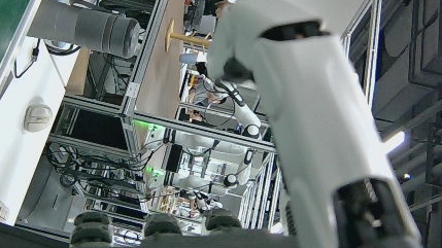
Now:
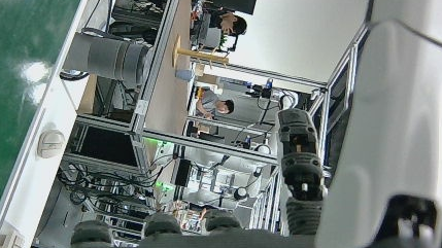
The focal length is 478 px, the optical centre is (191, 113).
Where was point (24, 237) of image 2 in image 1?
[9, 209]
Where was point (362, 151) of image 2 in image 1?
moved
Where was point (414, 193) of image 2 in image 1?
moved
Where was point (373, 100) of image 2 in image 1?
moved
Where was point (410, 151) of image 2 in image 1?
moved
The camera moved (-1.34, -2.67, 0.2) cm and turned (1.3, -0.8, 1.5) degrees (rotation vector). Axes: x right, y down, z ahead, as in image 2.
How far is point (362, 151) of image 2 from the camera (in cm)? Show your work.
Match in image 1: it moved, so can't triangulate
Depth by eye ≈ 7.1 cm
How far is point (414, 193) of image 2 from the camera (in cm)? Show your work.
Match in image 1: it moved, so can't triangulate
Depth by eye ≈ 6.5 cm
